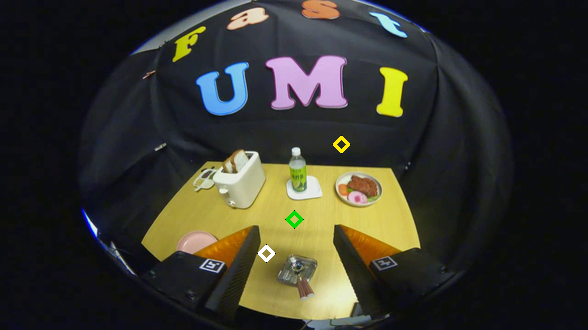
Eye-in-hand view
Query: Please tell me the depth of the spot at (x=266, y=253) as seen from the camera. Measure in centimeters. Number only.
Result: 36.8
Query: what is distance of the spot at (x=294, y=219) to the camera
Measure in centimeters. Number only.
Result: 46.9
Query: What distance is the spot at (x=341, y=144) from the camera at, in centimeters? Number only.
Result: 74.8
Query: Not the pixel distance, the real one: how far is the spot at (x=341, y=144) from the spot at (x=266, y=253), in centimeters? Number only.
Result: 65.4
